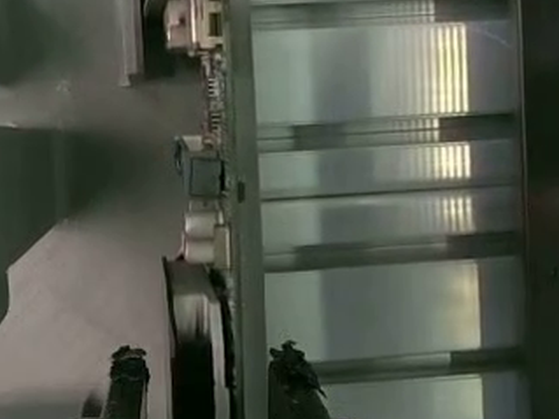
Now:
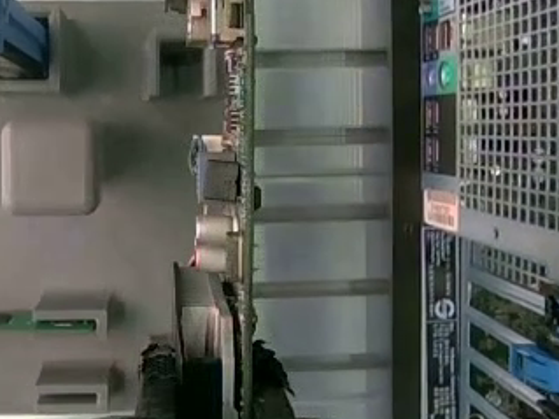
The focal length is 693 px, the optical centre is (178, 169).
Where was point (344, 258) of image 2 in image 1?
[443, 317]
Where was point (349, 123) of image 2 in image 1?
[446, 110]
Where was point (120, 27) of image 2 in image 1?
out of view
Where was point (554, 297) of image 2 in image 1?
out of view
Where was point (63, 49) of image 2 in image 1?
out of view
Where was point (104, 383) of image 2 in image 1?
out of view
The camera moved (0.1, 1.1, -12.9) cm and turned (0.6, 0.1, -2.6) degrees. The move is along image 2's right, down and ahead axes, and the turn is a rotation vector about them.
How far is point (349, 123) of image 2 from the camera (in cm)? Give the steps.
Match in image 1: (446, 110)
Lens distortion: small
Corrected for the turn = (446, 110) rotated by (-0.6, -0.1, 2.6) degrees = (447, 130)
Parallax in x = 447 - 349 = 98 px
Pixels from centre = 447 - 178 = 269 px
Depth = (focal length · move right - pixels from centre · move ahead) / parallax = (693 · 0.1 - 269 · (-12.9)) / 98 = (69.3 - (-3470.1)) / 98 = 3539.4 / 98 = 36.1 cm
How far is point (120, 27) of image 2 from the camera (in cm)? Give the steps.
Match in image 1: out of view, so can't triangulate
Estimated depth ≈ 34.4 cm
